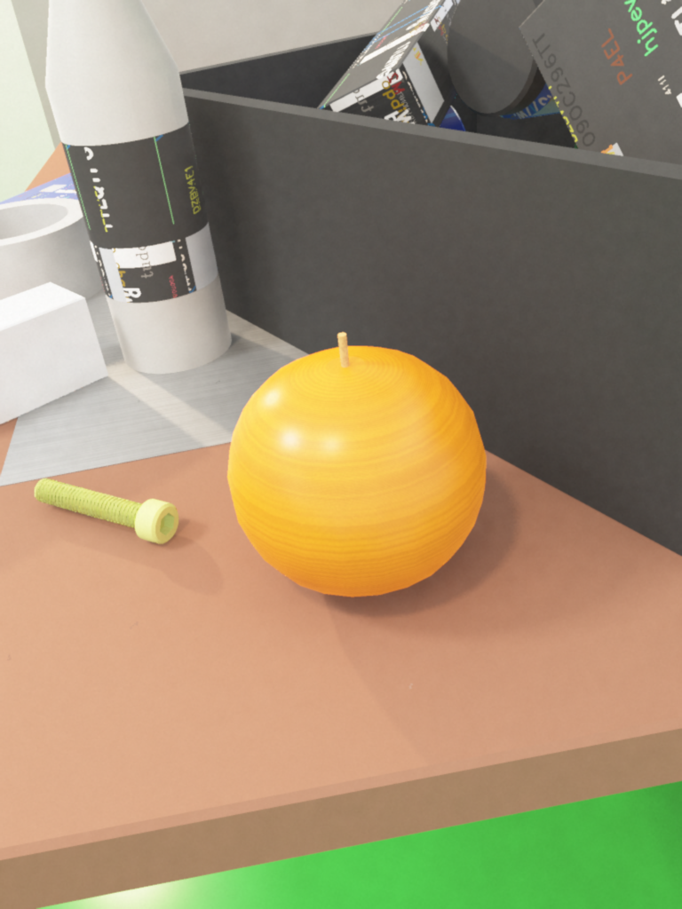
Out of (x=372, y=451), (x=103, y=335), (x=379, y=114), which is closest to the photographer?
(x=372, y=451)

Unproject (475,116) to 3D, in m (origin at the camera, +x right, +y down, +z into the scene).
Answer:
(0.108, -0.273, 0.623)

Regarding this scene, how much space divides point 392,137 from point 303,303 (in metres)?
0.12

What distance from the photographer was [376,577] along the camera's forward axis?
22.5cm

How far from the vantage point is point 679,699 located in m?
0.21

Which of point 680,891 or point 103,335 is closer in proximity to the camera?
point 103,335

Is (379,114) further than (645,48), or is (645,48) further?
(379,114)

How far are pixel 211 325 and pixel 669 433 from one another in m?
0.24

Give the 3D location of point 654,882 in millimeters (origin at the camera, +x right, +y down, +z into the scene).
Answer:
(354, 483, 871)

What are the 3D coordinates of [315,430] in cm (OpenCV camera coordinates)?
(-0.7, -0.7, 21.5)

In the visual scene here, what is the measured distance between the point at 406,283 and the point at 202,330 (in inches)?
5.14

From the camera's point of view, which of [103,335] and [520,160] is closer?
[520,160]

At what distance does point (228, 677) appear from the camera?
23.5 centimetres

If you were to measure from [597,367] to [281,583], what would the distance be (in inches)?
5.06

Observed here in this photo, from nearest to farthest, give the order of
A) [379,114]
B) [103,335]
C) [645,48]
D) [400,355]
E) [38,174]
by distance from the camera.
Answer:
[400,355]
[645,48]
[379,114]
[103,335]
[38,174]

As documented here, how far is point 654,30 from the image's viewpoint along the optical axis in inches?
11.05

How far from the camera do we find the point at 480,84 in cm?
40.1

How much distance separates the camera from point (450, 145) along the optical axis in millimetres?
265

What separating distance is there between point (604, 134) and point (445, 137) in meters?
0.09

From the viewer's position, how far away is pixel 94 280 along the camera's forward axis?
51.0cm

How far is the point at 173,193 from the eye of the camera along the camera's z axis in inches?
14.26

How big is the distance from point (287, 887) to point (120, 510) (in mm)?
786

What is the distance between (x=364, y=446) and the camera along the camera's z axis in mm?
212
